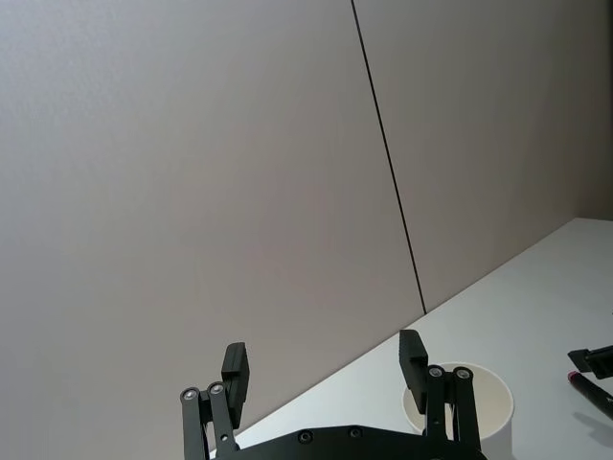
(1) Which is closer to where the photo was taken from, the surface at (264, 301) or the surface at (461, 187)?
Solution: surface at (264, 301)
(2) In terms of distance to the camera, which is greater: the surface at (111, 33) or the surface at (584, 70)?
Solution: surface at (584, 70)
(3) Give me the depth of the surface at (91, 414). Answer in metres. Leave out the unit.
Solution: 0.416
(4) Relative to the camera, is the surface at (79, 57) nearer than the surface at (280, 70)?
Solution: yes
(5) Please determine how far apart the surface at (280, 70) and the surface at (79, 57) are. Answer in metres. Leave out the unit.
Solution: 0.213
